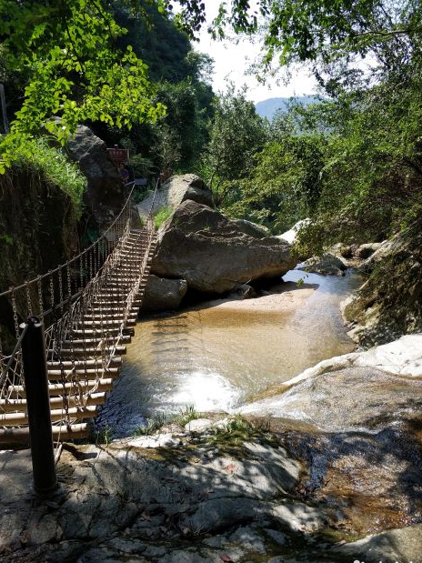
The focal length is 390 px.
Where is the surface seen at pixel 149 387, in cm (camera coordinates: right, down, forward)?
(-84, 145, 540)

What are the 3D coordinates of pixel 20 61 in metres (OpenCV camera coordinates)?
(-1.04, -1.20, 2.10)

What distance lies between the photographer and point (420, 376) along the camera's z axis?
378 centimetres

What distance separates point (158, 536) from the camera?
5.44 ft

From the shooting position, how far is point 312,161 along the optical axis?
498 cm

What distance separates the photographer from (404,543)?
151cm

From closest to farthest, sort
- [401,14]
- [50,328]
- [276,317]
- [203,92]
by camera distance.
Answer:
[50,328], [401,14], [276,317], [203,92]

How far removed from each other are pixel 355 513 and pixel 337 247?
12.6 metres

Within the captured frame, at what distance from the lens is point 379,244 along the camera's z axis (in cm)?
1227

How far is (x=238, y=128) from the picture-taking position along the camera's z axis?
14.2 metres

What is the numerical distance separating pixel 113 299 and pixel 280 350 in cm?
299

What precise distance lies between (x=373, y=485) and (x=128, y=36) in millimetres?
23061

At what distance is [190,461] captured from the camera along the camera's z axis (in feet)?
7.29

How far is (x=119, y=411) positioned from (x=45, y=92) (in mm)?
3623

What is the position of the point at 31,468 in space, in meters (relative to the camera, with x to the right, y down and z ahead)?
(-0.83, 0.87, 1.83)

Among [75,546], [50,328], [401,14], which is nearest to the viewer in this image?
[75,546]

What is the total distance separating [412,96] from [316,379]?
310 centimetres

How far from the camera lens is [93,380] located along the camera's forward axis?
2913 millimetres

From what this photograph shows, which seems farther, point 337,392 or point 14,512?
point 337,392

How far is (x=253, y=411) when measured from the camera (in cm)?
378

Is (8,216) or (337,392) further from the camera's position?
(8,216)

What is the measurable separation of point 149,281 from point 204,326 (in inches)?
78.6

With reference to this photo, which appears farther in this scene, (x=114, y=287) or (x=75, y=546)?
(x=114, y=287)
